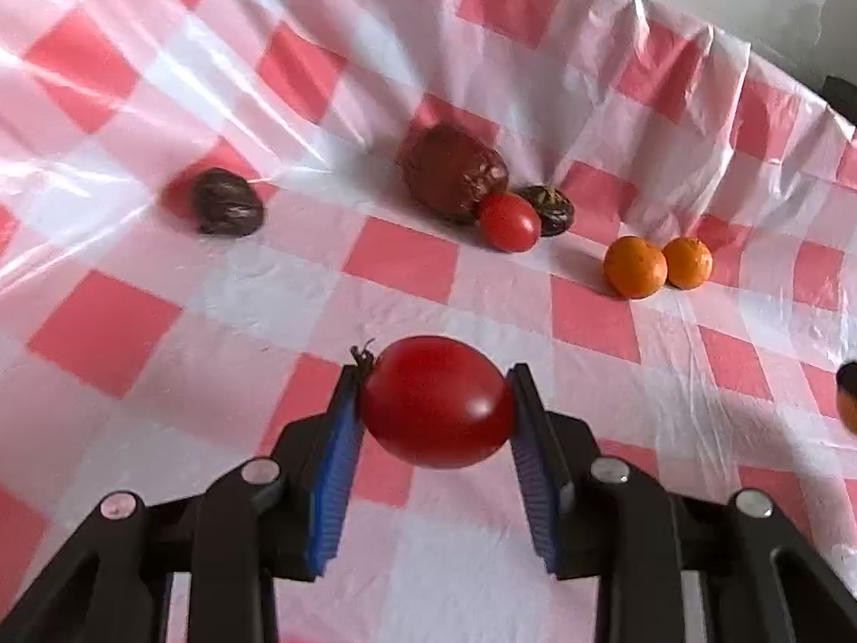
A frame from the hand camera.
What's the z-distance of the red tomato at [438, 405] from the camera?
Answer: Around 4.0 inches
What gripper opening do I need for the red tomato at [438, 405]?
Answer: Around 1.4 inches
